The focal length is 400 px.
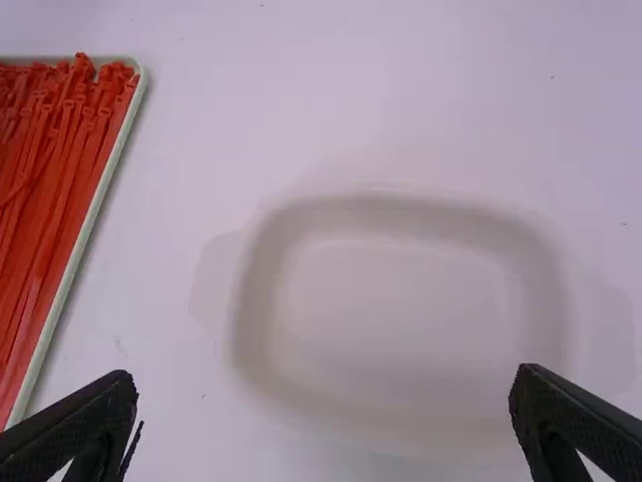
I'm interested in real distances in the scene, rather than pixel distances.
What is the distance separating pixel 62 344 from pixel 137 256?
81 mm

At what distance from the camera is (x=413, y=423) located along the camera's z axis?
22.8 centimetres

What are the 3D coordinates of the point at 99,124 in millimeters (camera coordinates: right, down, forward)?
(-192, -105, 337)

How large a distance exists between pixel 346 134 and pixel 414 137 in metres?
0.053

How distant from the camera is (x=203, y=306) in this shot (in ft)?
0.904

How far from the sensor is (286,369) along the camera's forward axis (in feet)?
0.818

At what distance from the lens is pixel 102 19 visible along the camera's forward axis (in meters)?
0.411

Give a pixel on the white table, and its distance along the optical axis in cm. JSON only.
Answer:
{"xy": [400, 80], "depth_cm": 32.4}

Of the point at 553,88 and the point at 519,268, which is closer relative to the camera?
the point at 519,268

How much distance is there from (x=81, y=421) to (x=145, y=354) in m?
0.214

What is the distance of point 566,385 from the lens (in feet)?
0.255

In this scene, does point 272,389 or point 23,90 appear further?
point 23,90

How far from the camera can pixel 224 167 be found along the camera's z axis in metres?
0.318

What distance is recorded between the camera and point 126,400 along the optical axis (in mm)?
92

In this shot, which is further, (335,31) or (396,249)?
(335,31)

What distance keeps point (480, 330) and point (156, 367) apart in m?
0.214

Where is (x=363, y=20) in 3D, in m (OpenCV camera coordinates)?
(0.038, -0.204, 0.355)

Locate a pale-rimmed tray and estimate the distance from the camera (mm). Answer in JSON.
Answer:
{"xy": [93, 214], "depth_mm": 309}

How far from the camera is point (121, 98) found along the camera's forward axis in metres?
0.345

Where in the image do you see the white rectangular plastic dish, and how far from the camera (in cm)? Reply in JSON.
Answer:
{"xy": [400, 302], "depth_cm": 25.5}
